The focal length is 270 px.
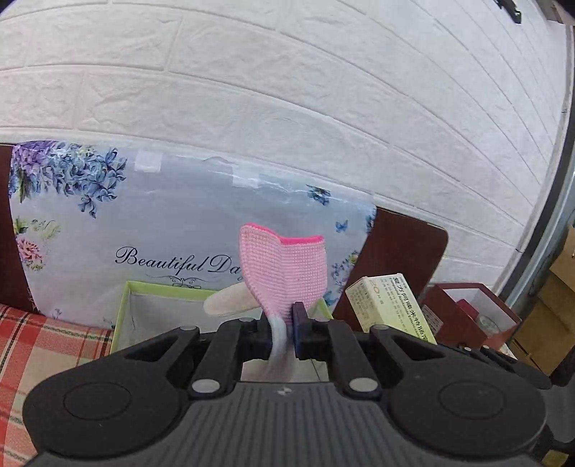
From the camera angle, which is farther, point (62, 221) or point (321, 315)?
point (321, 315)

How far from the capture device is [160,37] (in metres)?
0.194

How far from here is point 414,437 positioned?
0.127ft

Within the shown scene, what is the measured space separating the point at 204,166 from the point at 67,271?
228 mm

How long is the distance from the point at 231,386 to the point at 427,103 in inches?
16.49

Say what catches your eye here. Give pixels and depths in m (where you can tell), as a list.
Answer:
- floral board (144, 223): 0.268 m
- pink-and-white knit glove (284, 266)
- red plaid cloth (43, 345)

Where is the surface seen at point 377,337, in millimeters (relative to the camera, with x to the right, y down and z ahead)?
(34, 34, 87)

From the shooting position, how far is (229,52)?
22.5 centimetres

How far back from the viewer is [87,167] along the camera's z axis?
0.218m

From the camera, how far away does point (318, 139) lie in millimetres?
305

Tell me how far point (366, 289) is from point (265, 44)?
0.868 feet

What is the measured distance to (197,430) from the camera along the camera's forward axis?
1.71 inches

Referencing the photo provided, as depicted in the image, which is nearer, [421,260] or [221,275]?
[221,275]

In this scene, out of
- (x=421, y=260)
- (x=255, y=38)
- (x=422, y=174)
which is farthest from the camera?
(x=421, y=260)

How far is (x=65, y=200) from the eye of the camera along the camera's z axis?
0.725 ft

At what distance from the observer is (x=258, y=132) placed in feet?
0.923

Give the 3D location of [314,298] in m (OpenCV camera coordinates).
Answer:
(0.018, 0.032, 0.150)

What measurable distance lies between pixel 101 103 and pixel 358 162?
1.068 ft
